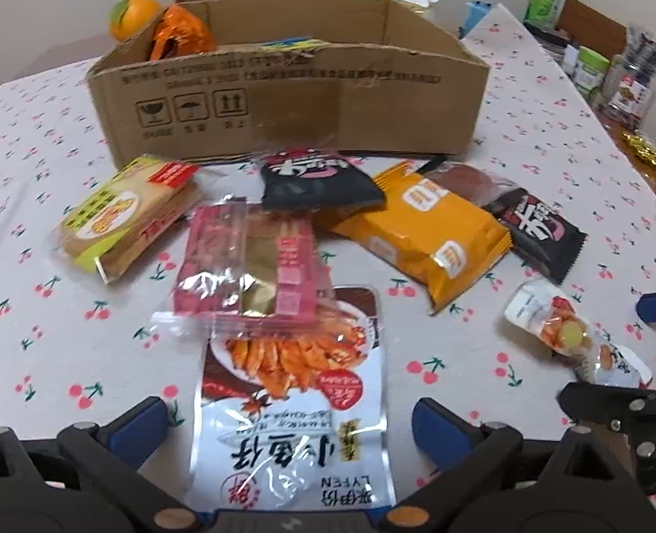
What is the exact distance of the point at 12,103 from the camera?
0.34m

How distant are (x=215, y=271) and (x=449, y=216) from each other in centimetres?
11.5

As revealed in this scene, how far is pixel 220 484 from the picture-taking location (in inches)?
4.90

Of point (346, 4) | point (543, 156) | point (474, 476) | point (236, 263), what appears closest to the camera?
point (474, 476)

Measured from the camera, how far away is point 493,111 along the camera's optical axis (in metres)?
0.35

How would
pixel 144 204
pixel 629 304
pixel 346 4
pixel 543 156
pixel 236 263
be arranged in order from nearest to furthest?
pixel 236 263
pixel 144 204
pixel 629 304
pixel 543 156
pixel 346 4

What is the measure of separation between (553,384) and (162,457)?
0.582 feet

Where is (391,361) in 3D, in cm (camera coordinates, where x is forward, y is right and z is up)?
(16.6, 2.8, -4.0)

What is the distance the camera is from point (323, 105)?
0.751 ft

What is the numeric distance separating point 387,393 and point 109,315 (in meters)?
0.13

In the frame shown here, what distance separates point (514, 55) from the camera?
44.6 centimetres

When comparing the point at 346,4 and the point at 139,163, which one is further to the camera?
the point at 346,4

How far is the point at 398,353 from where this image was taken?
0.17 meters

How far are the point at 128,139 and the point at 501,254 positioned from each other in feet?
0.77

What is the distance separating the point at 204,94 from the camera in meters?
0.21

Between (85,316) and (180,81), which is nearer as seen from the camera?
(85,316)

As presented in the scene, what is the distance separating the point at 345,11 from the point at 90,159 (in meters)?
0.32

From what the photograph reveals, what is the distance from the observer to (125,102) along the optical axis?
0.663 ft

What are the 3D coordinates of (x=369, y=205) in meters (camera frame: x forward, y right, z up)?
(0.187, 0.020, 0.029)

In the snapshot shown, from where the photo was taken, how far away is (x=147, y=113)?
0.21 m

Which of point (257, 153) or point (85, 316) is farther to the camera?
point (257, 153)

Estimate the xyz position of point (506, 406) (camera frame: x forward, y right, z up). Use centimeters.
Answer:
(15.5, 8.1, -5.9)

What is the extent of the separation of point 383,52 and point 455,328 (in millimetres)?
156
